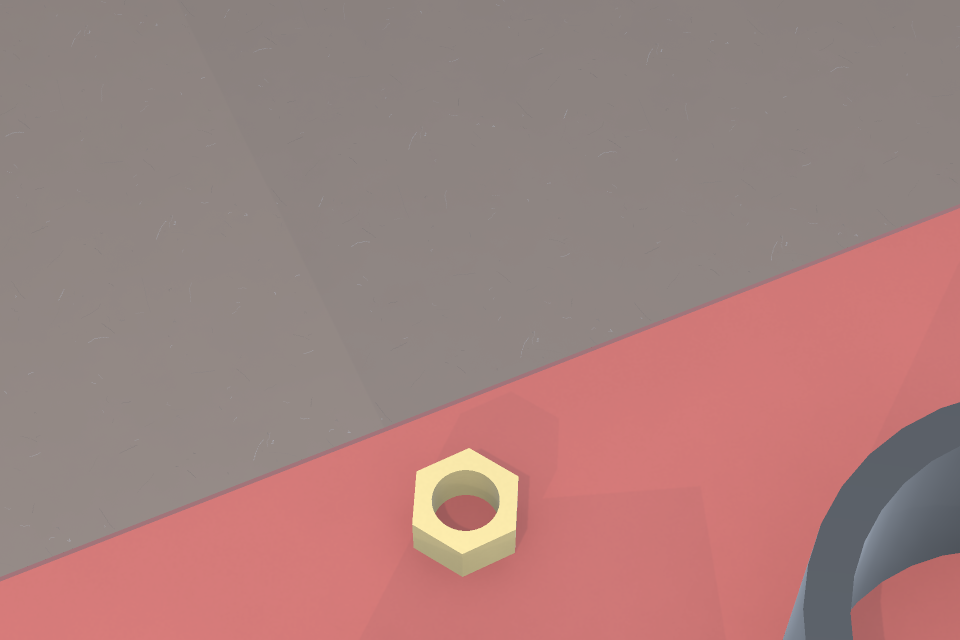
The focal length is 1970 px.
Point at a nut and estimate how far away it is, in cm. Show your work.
Location: (458, 482)
Opposite edges: (461, 575), (468, 448)
Size in pixels = √((468 - 461)² + (575 - 448)²) = 127 px
Physical size ≈ 2.4 cm
Depth = focal length · physical size / size in pixels = 1970 · 2.4 / 127 = 37.2 cm
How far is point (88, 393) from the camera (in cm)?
140.9
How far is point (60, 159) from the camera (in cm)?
152.1
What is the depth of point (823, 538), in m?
0.32
